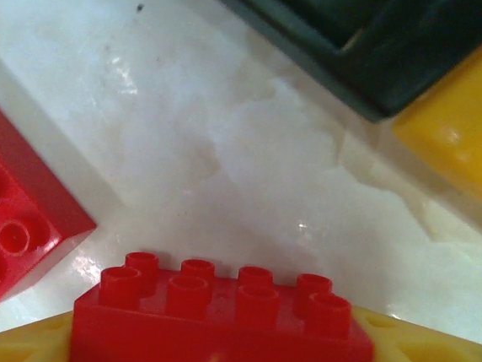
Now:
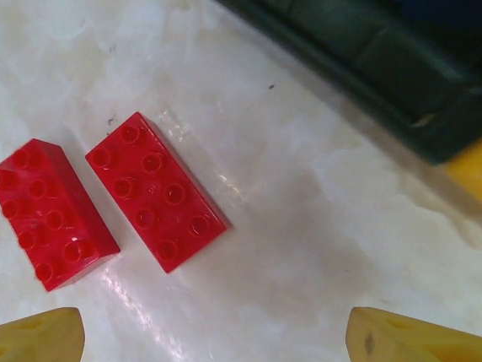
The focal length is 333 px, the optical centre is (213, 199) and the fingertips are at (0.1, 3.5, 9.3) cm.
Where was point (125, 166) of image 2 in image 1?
out of view
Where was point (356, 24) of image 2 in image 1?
out of view
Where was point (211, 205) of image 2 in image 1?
[53, 198]
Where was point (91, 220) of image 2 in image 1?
out of view
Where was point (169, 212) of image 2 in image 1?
out of view
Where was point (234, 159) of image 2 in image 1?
[94, 124]
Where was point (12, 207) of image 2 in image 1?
out of view
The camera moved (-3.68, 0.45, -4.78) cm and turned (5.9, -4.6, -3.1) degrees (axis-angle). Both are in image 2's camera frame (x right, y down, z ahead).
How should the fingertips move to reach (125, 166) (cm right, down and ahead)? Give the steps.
Same point in image 1: out of view, so can't triangulate
Depth ≈ 14.1 cm
Right of the camera = (x − centre x) × depth ÷ focal length = (125 − 213) × 14.1 ÷ 333 = -3.7 cm
Down from the camera = (y − centre y) × depth ÷ focal length = (166 − 199) × 14.1 ÷ 333 = -1.4 cm
From the fingertips = (right, down, depth) − fingertips = (-3.7, -1.4, 14.1) − (0.1, 3.5, 9.3) = (-3.8, -4.9, 4.8) cm
Between the fingers? no
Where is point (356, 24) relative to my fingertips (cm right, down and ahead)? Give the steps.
Same point in image 1: out of view, so can't triangulate
Depth ≈ 10.4 cm
Right of the camera = (x − centre x) × depth ÷ focal length = (356 − 213) × 10.4 ÷ 333 = 4.5 cm
Down from the camera = (y − centre y) × depth ÷ focal length = (24 − 199) × 10.4 ÷ 333 = -5.5 cm
From the fingertips = (right, down, depth) − fingertips = (4.5, -5.5, 10.4) − (0.1, 3.5, 9.3) = (4.4, -9.0, 1.1) cm
Between the fingers? no
